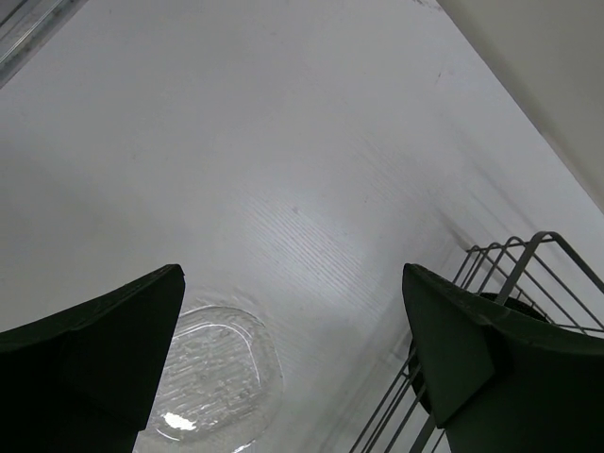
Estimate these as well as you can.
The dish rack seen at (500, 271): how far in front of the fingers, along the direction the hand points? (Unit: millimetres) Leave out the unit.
174
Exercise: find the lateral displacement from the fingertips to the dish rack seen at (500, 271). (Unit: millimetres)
right: 258
